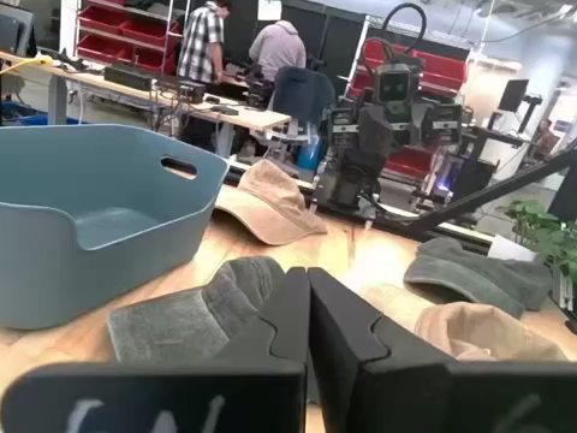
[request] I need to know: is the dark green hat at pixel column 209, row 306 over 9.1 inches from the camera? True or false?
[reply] true
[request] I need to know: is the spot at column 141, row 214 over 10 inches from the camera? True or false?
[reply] true
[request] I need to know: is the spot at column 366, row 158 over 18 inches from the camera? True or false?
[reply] true
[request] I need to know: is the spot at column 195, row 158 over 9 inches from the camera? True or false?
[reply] true
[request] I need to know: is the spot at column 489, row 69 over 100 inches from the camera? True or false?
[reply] true
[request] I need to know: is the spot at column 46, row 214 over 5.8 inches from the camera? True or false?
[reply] true
